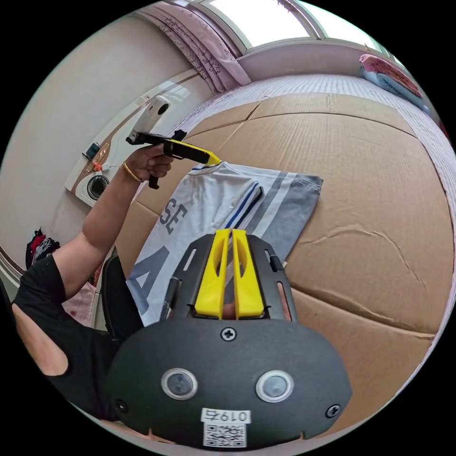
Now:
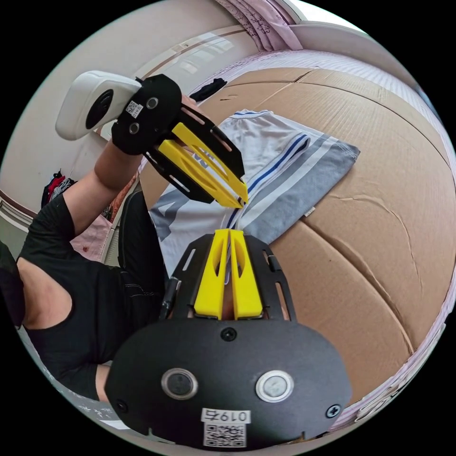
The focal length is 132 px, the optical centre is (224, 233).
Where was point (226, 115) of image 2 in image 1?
[185, 172]
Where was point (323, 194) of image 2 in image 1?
[292, 243]
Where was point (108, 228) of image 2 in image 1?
[92, 292]
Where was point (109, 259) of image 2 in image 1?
[99, 324]
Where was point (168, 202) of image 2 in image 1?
[143, 272]
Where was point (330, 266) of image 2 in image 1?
[317, 319]
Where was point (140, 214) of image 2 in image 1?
[120, 281]
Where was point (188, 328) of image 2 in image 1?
on the gripper
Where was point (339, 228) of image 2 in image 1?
[318, 276]
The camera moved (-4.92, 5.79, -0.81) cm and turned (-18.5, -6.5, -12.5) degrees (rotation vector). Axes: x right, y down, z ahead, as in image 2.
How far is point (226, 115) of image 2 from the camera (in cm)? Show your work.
Same point in image 1: (185, 172)
Lens distortion: too large to triangulate
Depth by eye ≈ 51.2 cm
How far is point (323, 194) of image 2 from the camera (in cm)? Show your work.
Same point in image 1: (292, 243)
Lens distortion: too large to triangulate
Depth by eye ≈ 22.1 cm
